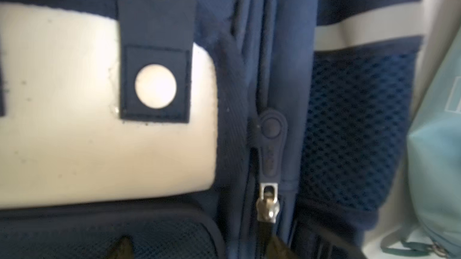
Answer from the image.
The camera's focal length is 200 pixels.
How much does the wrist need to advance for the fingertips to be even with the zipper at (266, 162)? 2.3 cm
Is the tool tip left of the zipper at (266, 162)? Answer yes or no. yes
